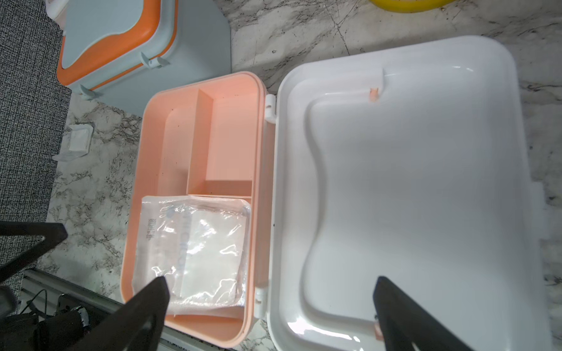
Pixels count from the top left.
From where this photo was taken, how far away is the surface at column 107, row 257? 0.430 meters
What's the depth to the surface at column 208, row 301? 0.186 meters
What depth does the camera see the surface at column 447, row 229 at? 0.161 meters
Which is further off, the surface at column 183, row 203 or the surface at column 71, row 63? the surface at column 71, row 63
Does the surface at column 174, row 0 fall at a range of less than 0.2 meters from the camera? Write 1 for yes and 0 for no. 0
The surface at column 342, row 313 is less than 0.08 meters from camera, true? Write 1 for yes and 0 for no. 0
